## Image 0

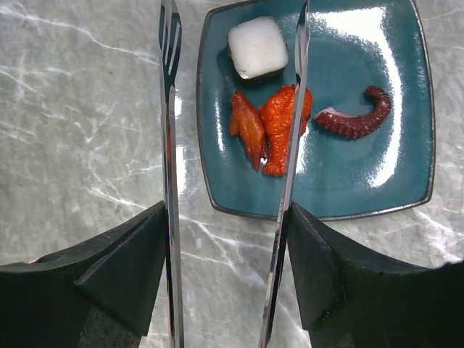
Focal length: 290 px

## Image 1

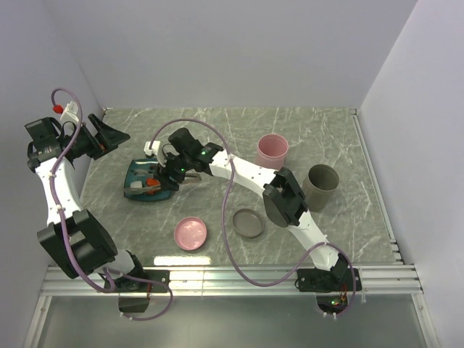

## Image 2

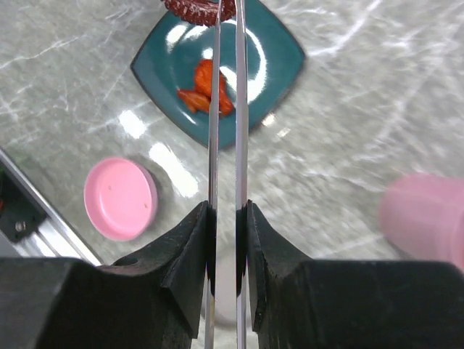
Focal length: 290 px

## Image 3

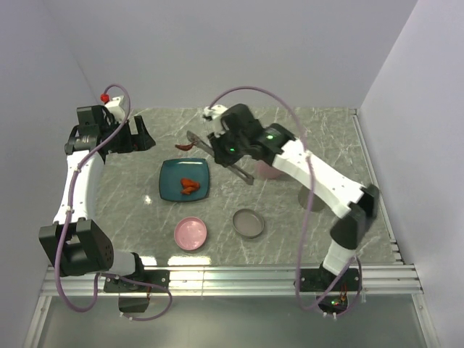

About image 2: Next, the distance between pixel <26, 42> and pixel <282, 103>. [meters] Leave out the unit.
0.384
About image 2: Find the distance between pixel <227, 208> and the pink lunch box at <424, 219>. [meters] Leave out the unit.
0.232
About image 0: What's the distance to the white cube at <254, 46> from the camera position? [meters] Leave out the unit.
0.213
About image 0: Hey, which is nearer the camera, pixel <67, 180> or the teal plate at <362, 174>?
teal plate at <362, 174>
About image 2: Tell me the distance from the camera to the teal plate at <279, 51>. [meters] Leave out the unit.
0.358
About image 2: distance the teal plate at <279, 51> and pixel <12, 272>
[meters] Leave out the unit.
0.372
